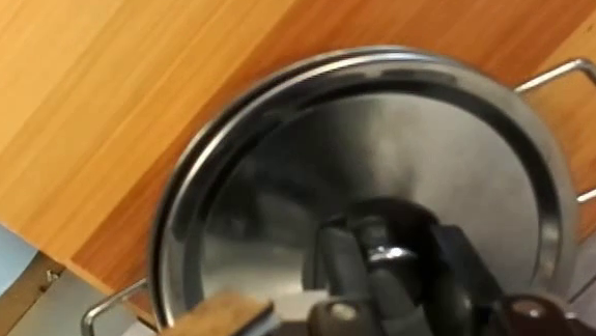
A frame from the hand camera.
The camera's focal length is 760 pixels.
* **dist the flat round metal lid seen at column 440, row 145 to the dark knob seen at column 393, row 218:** 0.02 metres.
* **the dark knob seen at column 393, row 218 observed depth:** 0.18 metres.
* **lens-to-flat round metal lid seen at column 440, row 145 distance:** 0.18 metres.
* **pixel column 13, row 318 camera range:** 0.30 metres.
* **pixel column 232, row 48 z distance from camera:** 0.18 metres.
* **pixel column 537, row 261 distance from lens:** 0.19 metres.
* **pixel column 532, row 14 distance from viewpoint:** 0.19 metres.
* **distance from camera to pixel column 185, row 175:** 0.17 metres.
